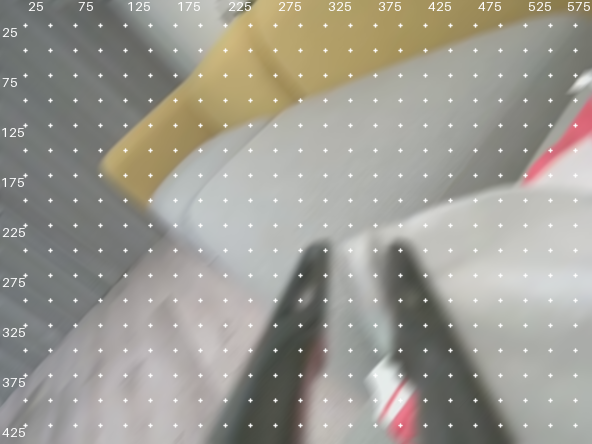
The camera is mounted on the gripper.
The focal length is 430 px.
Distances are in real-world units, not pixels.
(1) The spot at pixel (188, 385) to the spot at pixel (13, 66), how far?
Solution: about 269 cm
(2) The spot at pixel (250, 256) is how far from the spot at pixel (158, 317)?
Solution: about 144 cm
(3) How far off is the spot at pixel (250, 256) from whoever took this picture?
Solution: about 68 cm
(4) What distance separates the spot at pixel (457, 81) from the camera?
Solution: about 54 cm
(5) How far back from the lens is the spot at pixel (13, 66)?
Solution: about 295 cm
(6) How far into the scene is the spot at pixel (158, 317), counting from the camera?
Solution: about 197 cm
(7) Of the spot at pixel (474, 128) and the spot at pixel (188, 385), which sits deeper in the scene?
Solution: the spot at pixel (188, 385)
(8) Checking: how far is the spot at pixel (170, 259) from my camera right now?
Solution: about 261 cm
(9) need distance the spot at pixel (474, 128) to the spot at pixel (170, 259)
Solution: about 236 cm
